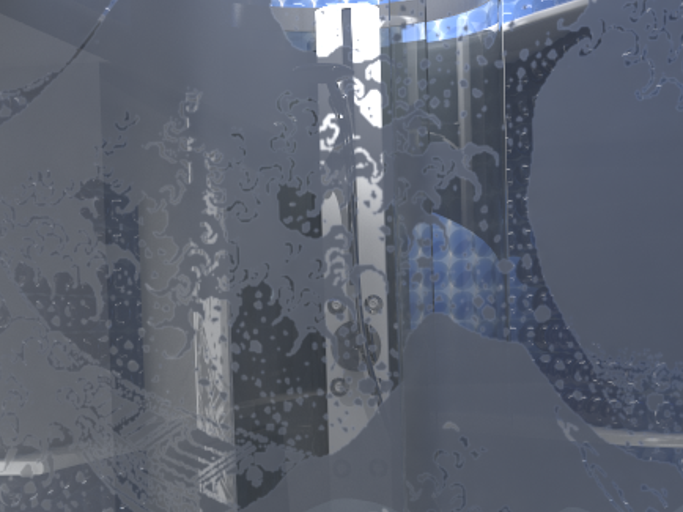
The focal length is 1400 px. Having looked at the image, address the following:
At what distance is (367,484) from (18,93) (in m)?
1.21

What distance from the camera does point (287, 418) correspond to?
3138 millimetres

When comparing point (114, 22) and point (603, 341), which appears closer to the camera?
point (603, 341)

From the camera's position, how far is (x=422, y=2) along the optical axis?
309cm

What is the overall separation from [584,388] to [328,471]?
1.99 feet

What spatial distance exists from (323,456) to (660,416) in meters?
0.75

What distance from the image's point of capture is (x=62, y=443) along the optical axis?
3.25m

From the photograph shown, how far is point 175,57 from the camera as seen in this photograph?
127 inches

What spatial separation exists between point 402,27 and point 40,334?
109cm

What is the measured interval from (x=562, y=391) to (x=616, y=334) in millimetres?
168

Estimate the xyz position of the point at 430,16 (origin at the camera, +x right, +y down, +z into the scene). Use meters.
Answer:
(0.19, -0.52, 3.08)

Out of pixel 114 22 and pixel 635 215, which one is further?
pixel 114 22

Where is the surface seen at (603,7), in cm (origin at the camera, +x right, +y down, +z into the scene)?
(56, -53, 301)

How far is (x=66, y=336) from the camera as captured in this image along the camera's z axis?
3.25m

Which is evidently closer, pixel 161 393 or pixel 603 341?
pixel 603 341

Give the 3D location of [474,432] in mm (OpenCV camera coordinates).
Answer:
(291, 385, 3026)

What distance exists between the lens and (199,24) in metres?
3.22

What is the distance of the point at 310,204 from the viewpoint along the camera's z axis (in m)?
3.15

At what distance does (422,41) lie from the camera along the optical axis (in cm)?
309

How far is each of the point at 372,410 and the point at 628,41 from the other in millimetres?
971

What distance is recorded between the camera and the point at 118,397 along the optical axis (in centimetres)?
322
